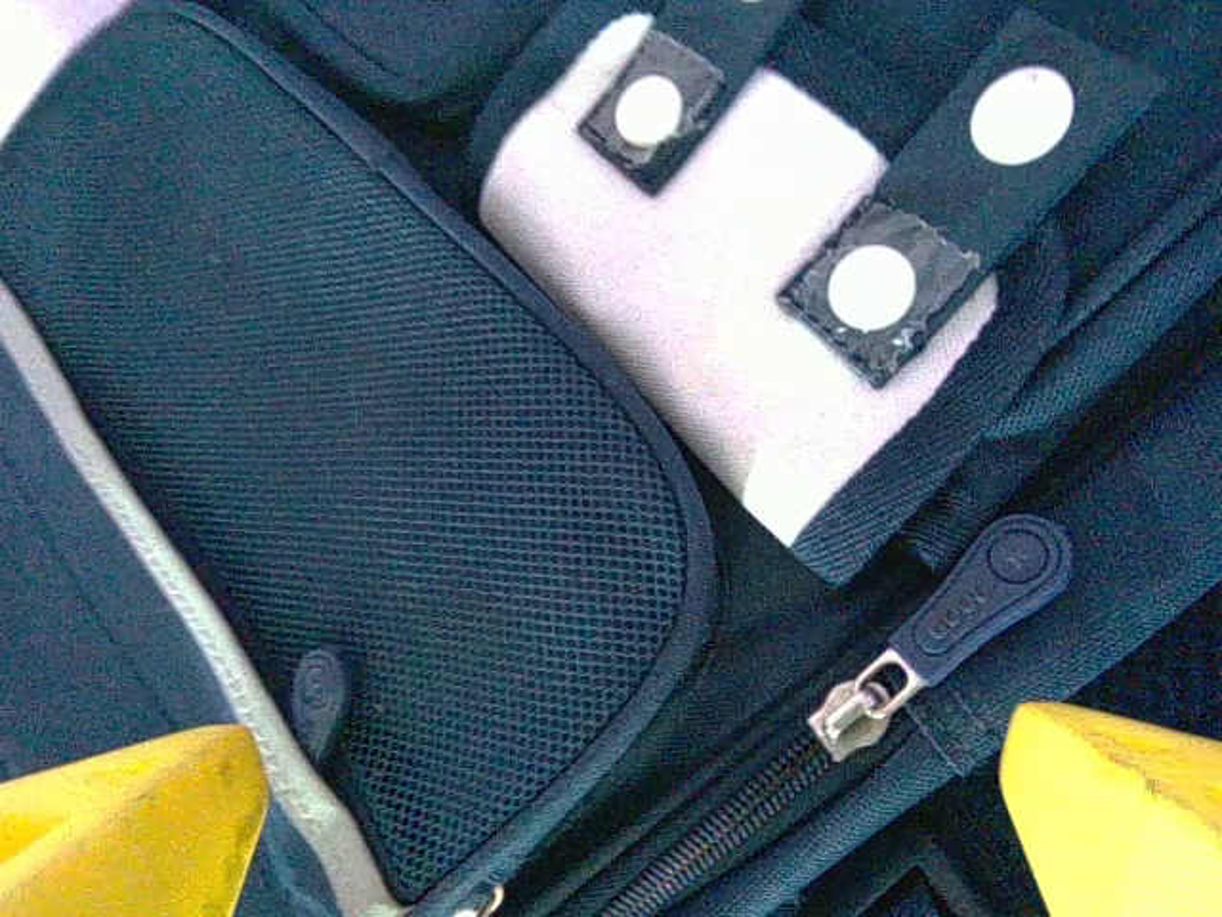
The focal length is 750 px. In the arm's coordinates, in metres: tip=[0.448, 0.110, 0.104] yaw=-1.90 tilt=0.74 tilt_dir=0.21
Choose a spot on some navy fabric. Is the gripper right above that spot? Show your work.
Navy fabric: pixel (104, 673)
Where the gripper would land: (733, 704)
Error right in the picture ≈ -0.145 m
Error up in the picture ≈ 0.004 m
Picture right, in the arm's axes = (cos(yaw), sin(yaw)) = (cos(-1.90), sin(-1.90)) = (-0.323, -0.946)
Picture up, in the arm's axes = (-sin(yaw), cos(yaw)) = (0.946, -0.323)
Move = error right × picture right + error up × picture up = -0.145 × (-0.323, -0.946) + 0.004 × (0.946, -0.323) = (0.051, 0.136) m
New position = tip + move = (0.448, 0.110) + (0.051, 0.136) = (0.499, 0.246) m
Distance to move = √(0.051² + 0.136²) = 0.145 m
Lined up (within 0.02 m)? 0.145 ≥ 0.02, so no
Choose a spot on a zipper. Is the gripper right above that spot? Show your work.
Zipper: pixel (1012, 572)
Where the gripper would land: (733, 704)
Error right in the picture ≈ 0.047 m
Error up in the picture ≈ 0.021 m
Picture right, in the arm's axes = (cos(yaw), sin(yaw)) = (cos(-1.90), sin(-1.90)) = (-0.323, -0.946)
Picture up, in the arm's axes = (-sin(yaw), cos(yaw)) = (0.946, -0.323)
Move = error right × picture right + error up × picture up = 0.047 × (-0.323, -0.946) + 0.021 × (0.946, -0.323) = (0.005, -0.051) m
New position = tip + move = (0.448, 0.110) + (0.005, -0.051) = (0.453, 0.059) m
Distance to move = √(0.005² + (-0.051)²) = 0.051 m
Lined up (within 0.02 m)? 0.051 ≥ 0.02, so no
